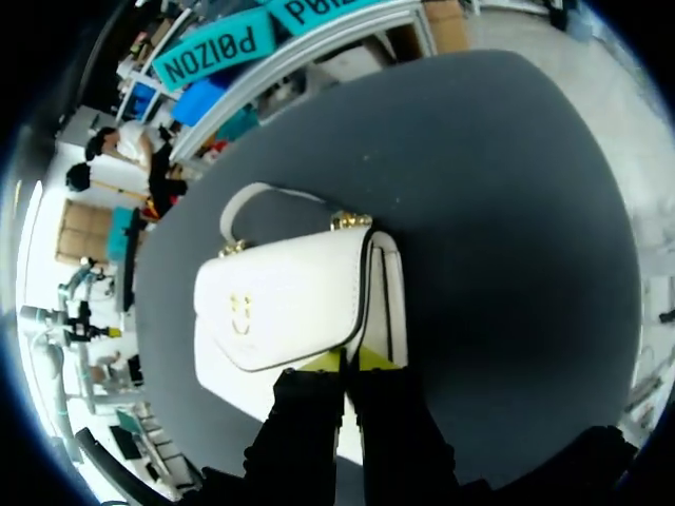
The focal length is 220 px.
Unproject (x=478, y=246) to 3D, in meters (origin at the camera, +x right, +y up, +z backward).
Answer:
(0.088, 0.011, -0.135)

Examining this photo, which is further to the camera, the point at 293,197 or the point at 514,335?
the point at 293,197

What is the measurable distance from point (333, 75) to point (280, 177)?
938 millimetres

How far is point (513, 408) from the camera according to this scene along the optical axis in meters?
0.102

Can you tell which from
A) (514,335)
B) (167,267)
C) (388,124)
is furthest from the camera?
(167,267)

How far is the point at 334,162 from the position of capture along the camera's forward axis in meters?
0.200

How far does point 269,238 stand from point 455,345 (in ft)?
0.645

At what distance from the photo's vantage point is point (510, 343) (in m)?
0.115

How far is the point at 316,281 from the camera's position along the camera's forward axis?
12.7 centimetres

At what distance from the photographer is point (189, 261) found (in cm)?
31.4

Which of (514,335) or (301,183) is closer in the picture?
(514,335)

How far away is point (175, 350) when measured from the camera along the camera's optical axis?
0.318 meters

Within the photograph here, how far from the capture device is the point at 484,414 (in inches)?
4.38

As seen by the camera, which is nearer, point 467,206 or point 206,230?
point 467,206

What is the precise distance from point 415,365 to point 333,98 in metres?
0.290

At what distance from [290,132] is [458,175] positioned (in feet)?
0.679

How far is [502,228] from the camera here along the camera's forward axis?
0.128 m

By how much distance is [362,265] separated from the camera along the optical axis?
0.383 feet

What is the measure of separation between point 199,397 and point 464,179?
0.463 metres

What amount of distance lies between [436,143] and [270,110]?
1.079 m

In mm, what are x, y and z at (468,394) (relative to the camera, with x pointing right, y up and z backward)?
(84, -93, -121)

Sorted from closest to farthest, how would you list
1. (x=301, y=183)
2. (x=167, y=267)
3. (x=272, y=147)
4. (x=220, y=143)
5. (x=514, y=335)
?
(x=514, y=335) → (x=301, y=183) → (x=272, y=147) → (x=167, y=267) → (x=220, y=143)

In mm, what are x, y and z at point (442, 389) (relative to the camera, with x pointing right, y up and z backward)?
(66, -90, -130)
